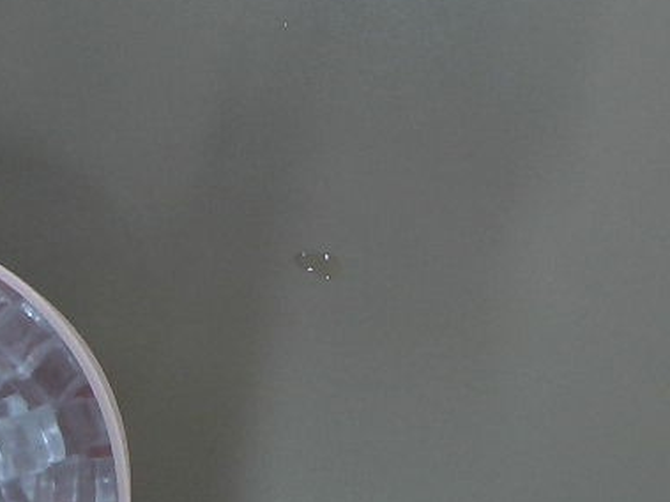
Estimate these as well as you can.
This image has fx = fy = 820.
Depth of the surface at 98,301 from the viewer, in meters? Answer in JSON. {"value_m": 0.380}
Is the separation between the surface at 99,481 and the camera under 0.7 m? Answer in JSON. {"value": true}
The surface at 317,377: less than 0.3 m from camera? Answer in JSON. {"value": false}
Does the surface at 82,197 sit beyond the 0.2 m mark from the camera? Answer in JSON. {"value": true}
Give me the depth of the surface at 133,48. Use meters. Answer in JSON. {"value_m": 0.384}
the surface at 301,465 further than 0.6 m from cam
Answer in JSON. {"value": false}
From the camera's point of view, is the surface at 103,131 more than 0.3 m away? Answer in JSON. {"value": true}
